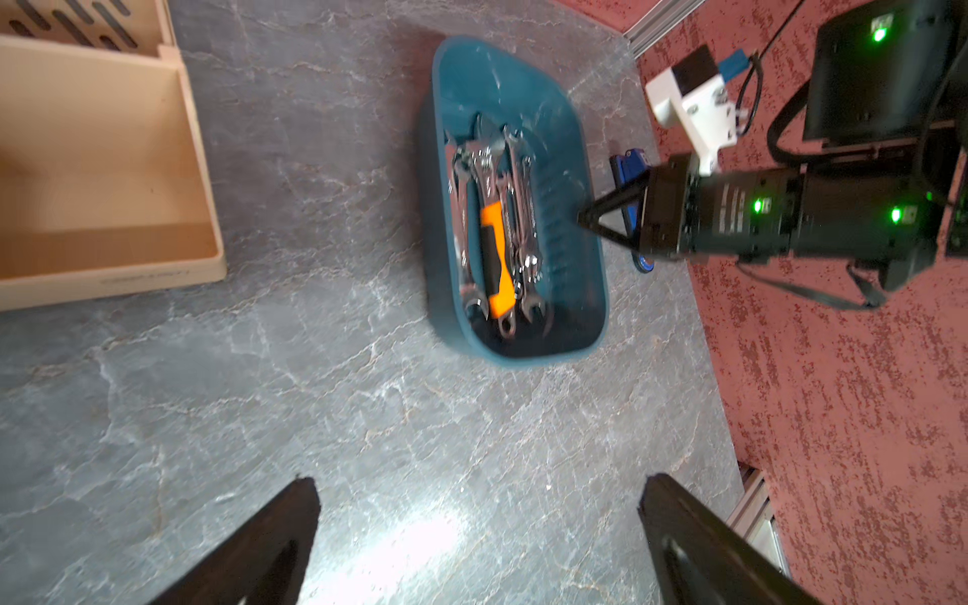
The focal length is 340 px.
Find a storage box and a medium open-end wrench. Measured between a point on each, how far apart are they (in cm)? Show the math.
Storage box: pixel (109, 221), depth ≈ 17.9 cm
Medium open-end wrench: pixel (459, 177), depth ≈ 32.3 cm
Difference across the image ≈ 19.0 cm
Depth difference = 32.3 - 17.9 = 14.4 cm
Straight-line distance = sqrt(difference across the image^2 + depth difference^2) = sqrt(19.0^2 + 14.4^2) = 23.8 cm
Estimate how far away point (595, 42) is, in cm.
51.3
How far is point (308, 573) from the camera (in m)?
0.205
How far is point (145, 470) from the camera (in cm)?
17.7
